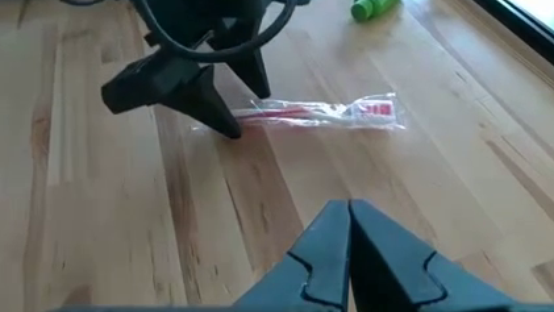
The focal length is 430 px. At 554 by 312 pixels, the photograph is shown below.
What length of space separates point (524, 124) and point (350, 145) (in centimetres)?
16.5

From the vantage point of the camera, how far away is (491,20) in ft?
1.611

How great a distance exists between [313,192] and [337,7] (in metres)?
0.285

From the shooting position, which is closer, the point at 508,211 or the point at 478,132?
the point at 508,211

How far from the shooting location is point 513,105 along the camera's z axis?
38.8 cm

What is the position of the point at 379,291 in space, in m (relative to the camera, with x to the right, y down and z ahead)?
(0.018, 0.024, 0.074)

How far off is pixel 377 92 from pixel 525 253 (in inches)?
7.60

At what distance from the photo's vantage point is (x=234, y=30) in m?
0.347

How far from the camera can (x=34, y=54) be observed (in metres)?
0.462

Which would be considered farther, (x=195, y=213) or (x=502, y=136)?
(x=502, y=136)

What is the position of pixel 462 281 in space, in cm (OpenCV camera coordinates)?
(2.8, 1.9, 6.3)

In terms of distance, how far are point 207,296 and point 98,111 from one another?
213 millimetres

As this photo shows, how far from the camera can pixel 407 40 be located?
467mm

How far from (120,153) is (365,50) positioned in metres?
0.267

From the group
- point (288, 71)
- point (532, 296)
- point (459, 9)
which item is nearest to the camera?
point (532, 296)

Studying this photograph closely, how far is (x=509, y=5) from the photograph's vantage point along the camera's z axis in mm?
482

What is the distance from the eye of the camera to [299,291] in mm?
62

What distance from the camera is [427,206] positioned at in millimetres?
317

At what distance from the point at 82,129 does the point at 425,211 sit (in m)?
0.297

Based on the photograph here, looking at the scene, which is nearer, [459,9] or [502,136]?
[502,136]

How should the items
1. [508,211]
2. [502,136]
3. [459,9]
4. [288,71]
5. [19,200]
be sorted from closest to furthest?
[508,211], [19,200], [502,136], [288,71], [459,9]

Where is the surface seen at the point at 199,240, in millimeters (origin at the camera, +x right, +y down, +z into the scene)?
(-54, 59, 307)

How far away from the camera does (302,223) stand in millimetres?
313
